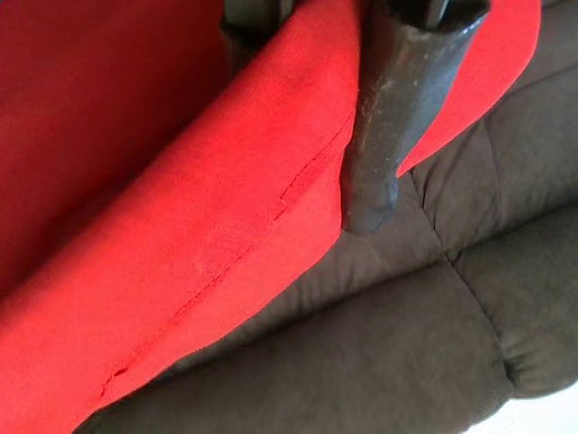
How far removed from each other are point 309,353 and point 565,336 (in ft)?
1.191

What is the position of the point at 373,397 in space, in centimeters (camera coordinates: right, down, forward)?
(11.5, 25.6, 51.8)

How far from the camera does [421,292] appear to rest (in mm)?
580

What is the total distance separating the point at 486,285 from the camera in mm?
579

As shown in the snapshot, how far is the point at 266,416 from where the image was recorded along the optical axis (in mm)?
504

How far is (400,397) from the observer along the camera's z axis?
518mm

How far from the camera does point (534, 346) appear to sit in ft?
1.753

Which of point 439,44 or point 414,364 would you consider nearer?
point 439,44

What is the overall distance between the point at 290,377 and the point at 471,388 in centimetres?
26.0

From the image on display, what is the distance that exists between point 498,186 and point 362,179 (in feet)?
1.916

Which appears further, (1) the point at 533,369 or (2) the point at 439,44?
(1) the point at 533,369

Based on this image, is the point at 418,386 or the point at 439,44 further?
the point at 418,386

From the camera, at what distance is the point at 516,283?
1.864 ft

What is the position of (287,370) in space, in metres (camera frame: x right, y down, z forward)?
(-0.007, 0.226, 0.538)

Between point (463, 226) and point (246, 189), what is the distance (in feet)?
1.916

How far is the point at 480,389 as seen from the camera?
0.520 m

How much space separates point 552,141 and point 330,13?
0.645 metres

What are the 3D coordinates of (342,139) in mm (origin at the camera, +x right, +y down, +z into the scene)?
(9, -13, 62)

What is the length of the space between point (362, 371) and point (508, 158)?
15.38 inches

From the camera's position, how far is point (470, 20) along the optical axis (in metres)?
0.074

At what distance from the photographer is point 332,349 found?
1.799ft
